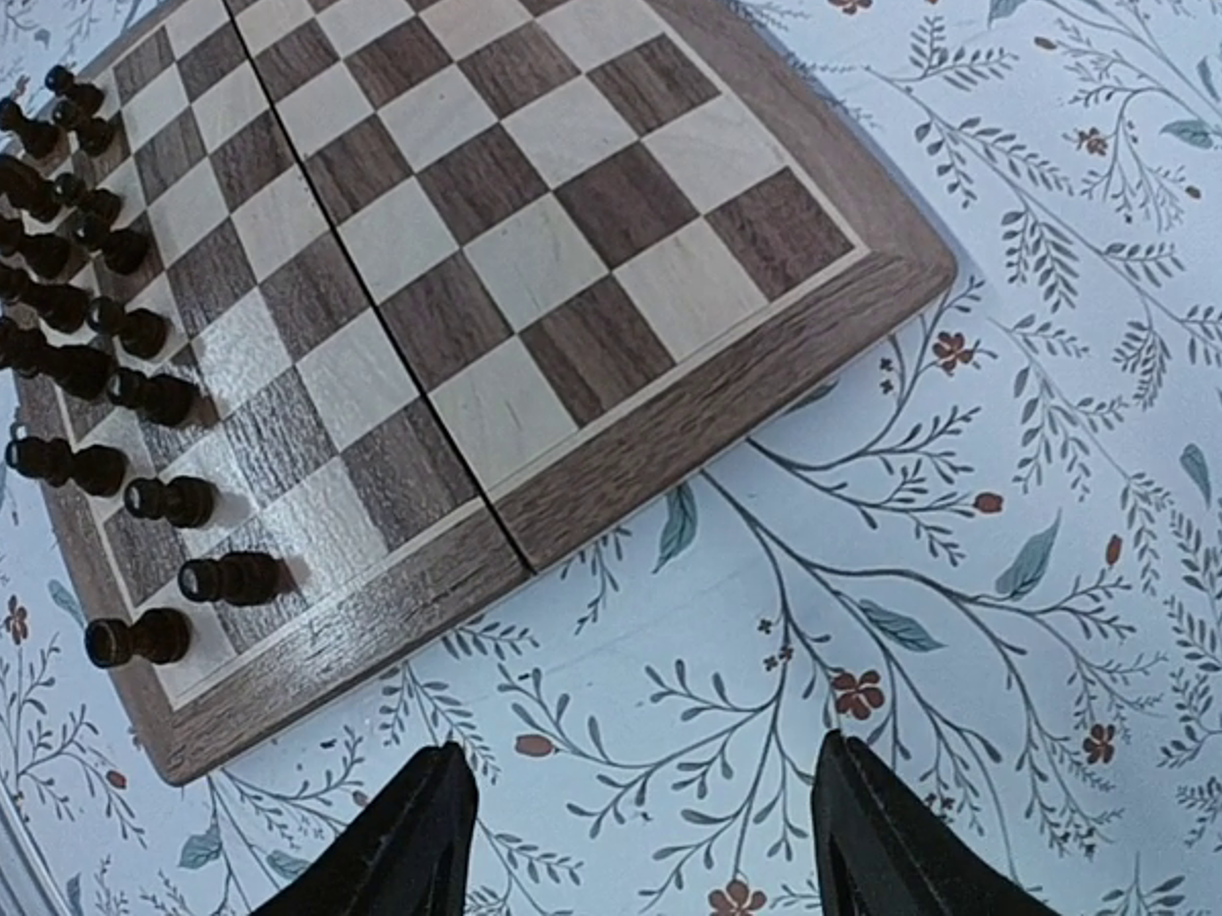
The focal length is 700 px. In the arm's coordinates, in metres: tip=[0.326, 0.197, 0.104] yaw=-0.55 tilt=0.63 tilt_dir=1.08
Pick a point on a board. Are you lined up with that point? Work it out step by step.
Board: pixel (729, 376)
Spot straight below the gripper: (652, 672)
Offset right in the image ~ 0.022 m
Offset up in the image ~ 0.078 m
Image right, in the arm's axes = (cos(yaw), sin(yaw)) = (cos(-0.55), sin(-0.55)) = (0.853, -0.523)
Image up, in the arm's axes = (-sin(yaw), cos(yaw)) = (0.523, 0.853)
Move = offset right * image right + offset up * image up = 0.022 * (0.853, -0.523) + 0.078 * (0.523, 0.853) = (0.060, 0.055) m
New position = tip + move = (0.326, 0.197) + (0.060, 0.055) = (0.386, 0.252) m
Distance to move = sqrt(0.060**2 + 0.055**2) = 0.081 m
Lined up (within 0.02 m)? 0.081 >= 0.02, so no
